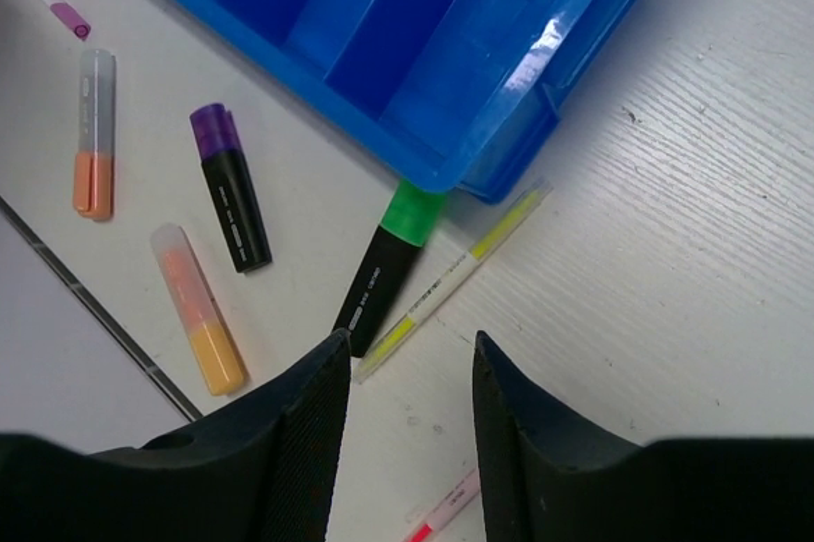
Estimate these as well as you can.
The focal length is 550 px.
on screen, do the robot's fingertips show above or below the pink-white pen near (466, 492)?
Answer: Above
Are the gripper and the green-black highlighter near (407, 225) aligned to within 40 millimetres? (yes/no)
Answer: No
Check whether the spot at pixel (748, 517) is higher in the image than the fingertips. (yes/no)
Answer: No
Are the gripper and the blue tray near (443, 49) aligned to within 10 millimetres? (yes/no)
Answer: No
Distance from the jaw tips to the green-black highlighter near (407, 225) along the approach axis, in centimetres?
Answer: ~12.2 centimetres
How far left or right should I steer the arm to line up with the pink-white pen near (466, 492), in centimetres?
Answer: Right: 2.3 centimetres
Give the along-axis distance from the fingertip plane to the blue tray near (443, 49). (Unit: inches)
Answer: ~7.7 inches
